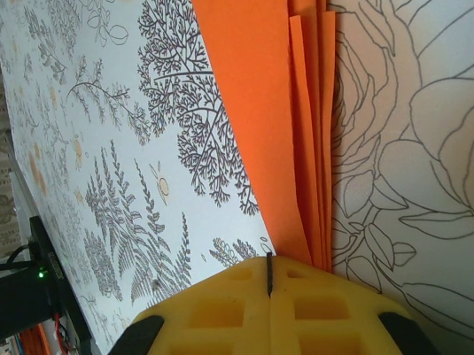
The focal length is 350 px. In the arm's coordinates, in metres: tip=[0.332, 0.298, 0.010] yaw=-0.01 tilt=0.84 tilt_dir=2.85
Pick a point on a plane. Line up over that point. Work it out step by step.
Plane: pixel (246, 63)
Going straight down, the gripper lands at: (279, 268)
Error right in the image ≈ -0.006 m
Error up in the image ≈ 0.055 m
Image right, in the arm's axes = (cos(yaw), sin(yaw)) = (cos(-0.01), sin(-0.01)) = (1.000, -0.010)
Image up, in the arm's axes = (-sin(yaw), cos(yaw)) = (0.010, 1.000)
Move = error right × image right + error up × image up = -0.006 × (1.000, -0.010) + 0.055 × (0.010, 1.000) = (-0.005, 0.055) m
New position = tip + move = (0.332, 0.298) + (-0.005, 0.055) = (0.327, 0.353) m
Distance to move = √((-0.005)² + 0.055²) = 0.055 m
Lined up before the move (within 0.02 m)? 0.055 ≥ 0.02, so no
